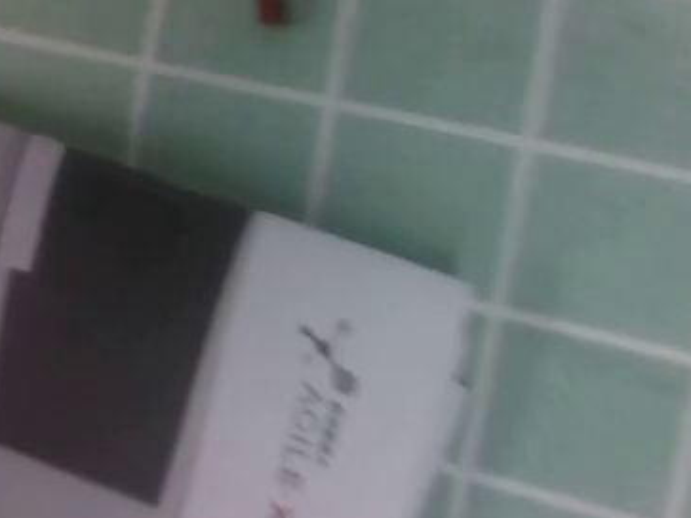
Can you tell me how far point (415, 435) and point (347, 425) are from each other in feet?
0.053

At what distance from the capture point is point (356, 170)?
27.9 centimetres

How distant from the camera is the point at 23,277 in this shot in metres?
0.288

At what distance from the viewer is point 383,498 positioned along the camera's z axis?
0.879ft

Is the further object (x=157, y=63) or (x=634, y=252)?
(x=157, y=63)

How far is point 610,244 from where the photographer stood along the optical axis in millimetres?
263

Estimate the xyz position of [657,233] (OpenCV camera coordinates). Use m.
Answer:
(0.071, -0.006, 0.261)

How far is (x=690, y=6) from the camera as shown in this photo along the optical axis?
0.844ft

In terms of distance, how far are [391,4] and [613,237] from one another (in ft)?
0.251

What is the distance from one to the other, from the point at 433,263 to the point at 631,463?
0.066 meters

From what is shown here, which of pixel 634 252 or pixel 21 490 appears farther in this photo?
pixel 21 490

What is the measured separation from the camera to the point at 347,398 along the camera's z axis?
10.53 inches

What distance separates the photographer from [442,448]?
0.905ft

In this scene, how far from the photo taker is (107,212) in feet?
0.921

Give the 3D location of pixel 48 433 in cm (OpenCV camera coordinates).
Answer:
(-7.4, 4.3, 28.9)

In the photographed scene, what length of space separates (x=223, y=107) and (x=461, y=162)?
0.202ft

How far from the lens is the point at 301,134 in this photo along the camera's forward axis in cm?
28.2

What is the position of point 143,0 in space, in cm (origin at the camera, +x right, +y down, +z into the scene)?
(-5.0, -6.5, 29.2)

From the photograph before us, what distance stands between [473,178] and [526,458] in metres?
0.068
